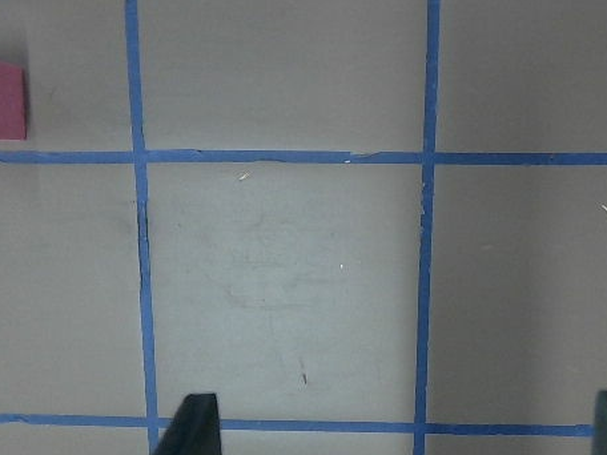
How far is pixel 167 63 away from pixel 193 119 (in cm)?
4.8

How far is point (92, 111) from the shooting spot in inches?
21.00

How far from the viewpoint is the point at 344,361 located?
539 millimetres

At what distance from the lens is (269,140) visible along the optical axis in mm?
519

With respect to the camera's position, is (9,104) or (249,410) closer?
(9,104)

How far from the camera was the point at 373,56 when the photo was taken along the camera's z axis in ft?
1.64

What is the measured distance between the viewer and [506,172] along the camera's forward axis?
49.9cm

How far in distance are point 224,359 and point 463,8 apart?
0.35 m

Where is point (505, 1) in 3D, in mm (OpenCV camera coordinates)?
(157, -176, 480)

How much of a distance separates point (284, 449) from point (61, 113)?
345mm

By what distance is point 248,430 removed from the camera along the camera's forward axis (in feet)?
1.83

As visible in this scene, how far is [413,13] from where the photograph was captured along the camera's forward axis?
49.1 centimetres

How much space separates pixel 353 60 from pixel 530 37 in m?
0.14

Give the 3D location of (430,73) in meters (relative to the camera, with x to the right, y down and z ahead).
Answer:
(0.102, -0.123, 0.496)

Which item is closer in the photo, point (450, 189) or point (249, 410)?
point (450, 189)

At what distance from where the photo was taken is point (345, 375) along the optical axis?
21.28 inches

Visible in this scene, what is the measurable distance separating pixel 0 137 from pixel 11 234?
92mm

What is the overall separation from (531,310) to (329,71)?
0.857 feet

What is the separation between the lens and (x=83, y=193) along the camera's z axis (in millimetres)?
545

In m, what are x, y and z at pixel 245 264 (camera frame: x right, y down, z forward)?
(-0.049, 0.031, 0.537)

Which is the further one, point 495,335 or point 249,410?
point 249,410
